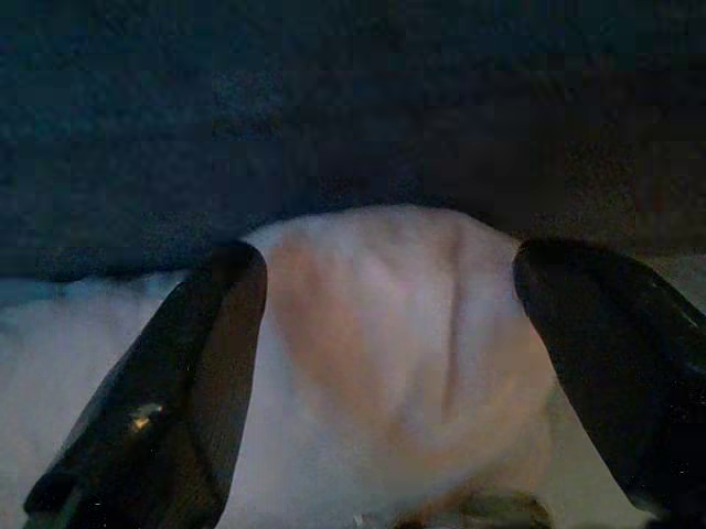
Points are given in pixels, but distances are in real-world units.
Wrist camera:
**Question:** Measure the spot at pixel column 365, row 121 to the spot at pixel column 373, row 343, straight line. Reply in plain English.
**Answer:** The straight-line distance between the spot at pixel column 365, row 121 and the spot at pixel column 373, row 343 is 55 millimetres.

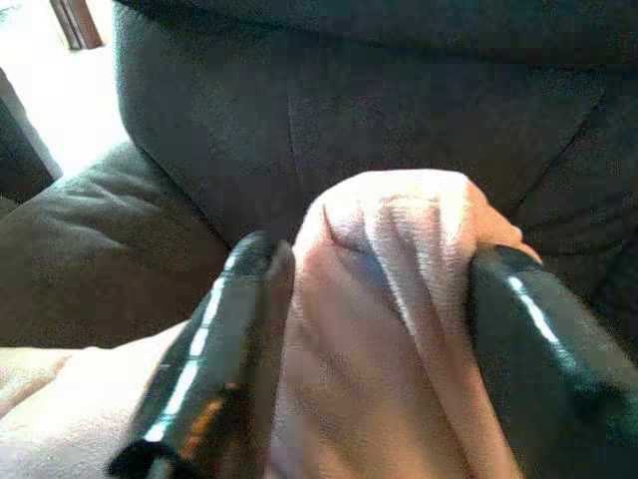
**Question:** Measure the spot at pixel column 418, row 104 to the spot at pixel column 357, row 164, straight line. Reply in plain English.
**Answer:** The straight-line distance between the spot at pixel column 418, row 104 and the spot at pixel column 357, row 164 is 86 millimetres.

